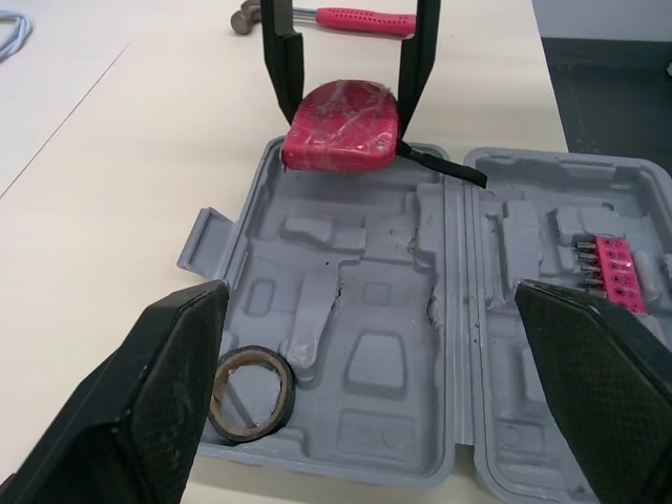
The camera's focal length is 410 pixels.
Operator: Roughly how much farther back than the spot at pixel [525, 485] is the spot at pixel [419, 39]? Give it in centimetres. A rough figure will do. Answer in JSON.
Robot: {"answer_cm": 4}
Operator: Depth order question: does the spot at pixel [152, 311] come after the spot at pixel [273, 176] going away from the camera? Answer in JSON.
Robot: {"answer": false}
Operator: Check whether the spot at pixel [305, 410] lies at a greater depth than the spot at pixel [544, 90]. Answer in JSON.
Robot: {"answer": false}
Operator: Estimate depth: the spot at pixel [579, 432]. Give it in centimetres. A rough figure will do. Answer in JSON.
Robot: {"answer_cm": 8}
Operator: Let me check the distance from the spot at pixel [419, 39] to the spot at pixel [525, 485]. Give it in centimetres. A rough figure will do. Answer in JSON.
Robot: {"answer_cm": 20}
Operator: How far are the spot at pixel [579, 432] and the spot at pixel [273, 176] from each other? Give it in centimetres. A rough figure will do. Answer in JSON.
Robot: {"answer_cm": 23}
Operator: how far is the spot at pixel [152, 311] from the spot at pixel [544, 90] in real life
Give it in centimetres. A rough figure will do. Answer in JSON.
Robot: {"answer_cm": 36}
